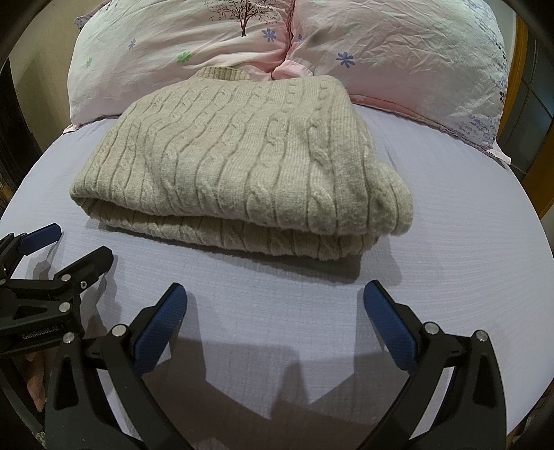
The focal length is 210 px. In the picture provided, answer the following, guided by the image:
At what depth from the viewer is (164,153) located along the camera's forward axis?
0.105 m

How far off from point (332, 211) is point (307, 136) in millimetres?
41

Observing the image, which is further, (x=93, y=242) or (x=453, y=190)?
(x=453, y=190)

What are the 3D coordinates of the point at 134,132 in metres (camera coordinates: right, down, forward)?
(-0.103, -0.069, 0.119)

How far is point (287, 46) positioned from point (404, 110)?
21.6 cm

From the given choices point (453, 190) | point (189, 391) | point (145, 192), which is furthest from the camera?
point (453, 190)

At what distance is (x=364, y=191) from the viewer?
0.085 metres

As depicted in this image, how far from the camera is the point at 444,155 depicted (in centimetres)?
21.1

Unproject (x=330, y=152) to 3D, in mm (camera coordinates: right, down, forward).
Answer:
(25, -34, 91)

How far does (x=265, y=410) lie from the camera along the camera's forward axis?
0.257 ft

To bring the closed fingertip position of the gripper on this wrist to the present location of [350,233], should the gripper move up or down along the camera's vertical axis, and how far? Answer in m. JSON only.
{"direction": "up", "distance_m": 0.034}

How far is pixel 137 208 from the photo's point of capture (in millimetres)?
118

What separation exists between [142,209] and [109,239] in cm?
5.7

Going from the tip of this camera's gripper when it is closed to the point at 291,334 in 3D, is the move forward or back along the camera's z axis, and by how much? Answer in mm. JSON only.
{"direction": "back", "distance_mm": 27}

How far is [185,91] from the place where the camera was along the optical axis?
14.3 cm

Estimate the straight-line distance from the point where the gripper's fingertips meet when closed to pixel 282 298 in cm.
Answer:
1.5

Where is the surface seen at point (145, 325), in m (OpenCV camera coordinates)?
(-0.052, 0.040, 0.068)

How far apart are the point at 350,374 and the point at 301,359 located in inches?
1.14

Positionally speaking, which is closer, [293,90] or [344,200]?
[344,200]

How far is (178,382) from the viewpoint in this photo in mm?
84

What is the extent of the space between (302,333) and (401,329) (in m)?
0.053

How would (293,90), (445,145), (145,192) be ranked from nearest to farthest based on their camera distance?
(145,192)
(293,90)
(445,145)

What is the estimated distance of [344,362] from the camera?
0.303 ft

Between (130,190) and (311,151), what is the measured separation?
11.3 centimetres

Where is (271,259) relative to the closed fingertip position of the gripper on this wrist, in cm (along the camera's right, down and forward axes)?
(-0.3, -1.7, -0.1)

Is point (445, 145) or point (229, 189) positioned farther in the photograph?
point (445, 145)

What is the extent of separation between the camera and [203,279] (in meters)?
0.120
